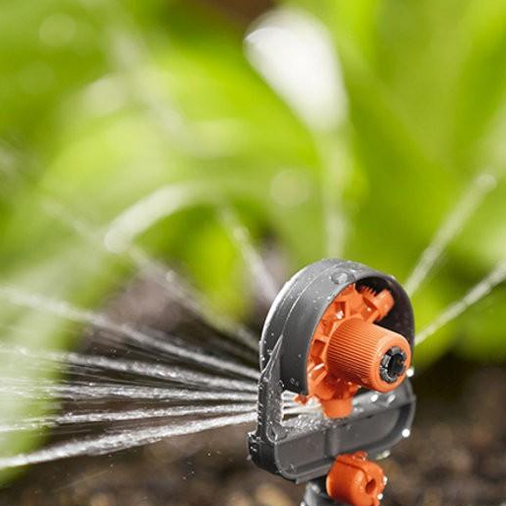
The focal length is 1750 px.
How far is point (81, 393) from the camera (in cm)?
44.1
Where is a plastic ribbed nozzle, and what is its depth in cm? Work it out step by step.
Pixel: (368, 355)
Endpoints: (329, 342), (407, 368)
Apparent size = sqrt((407 - 329)^2 + (368 - 342)^2) = 82 px
Real size ≈ 1.6 cm
Depth = focal length * real size / apparent size = 1750 * 1.6 / 82 = 34.1 cm
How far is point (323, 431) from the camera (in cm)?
36.2
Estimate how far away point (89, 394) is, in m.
0.440
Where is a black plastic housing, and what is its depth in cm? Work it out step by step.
Pixel: (289, 374)
Endpoints: (309, 478), (340, 261)
Apparent size = sqrt((340 - 309)^2 + (478 - 261)^2) = 219 px
Real size ≈ 4.4 cm
Depth = focal length * real size / apparent size = 1750 * 4.4 / 219 = 35.2 cm
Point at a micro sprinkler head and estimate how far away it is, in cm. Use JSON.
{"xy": [348, 384], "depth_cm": 36.1}
